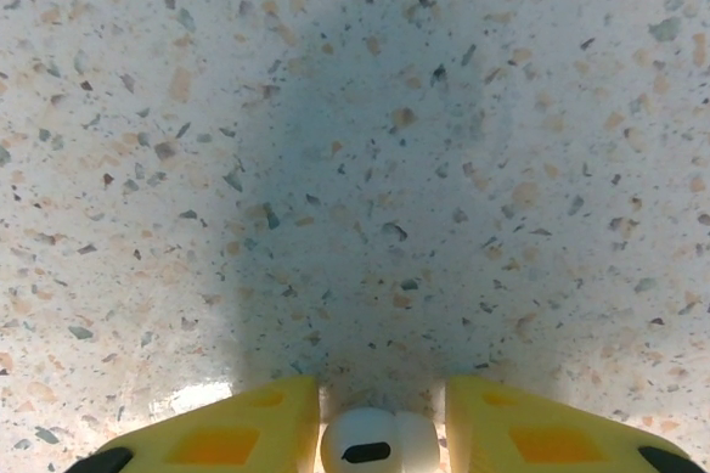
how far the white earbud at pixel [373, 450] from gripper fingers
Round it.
Around 1 cm to the white earbud at pixel [373, 450].
